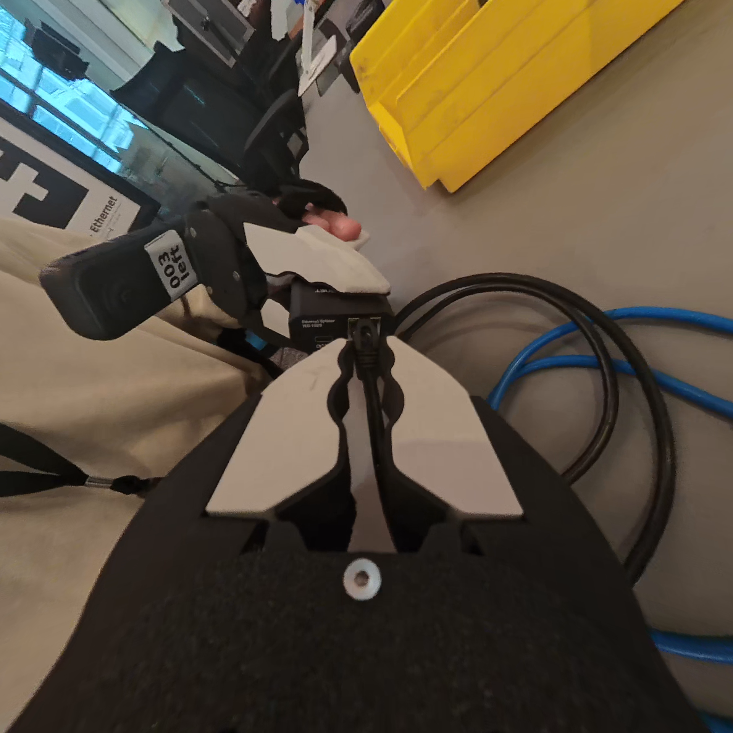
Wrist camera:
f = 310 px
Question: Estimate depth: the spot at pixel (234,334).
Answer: 48.7 centimetres.

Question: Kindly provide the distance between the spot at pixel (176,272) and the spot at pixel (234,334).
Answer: 29.1 centimetres.

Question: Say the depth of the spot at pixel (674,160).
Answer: 18.9 centimetres.

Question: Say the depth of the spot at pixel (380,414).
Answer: 12.0 centimetres.

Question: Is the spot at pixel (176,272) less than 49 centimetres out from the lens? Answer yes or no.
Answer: Yes.

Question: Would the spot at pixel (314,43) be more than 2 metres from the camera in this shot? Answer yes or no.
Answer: No.

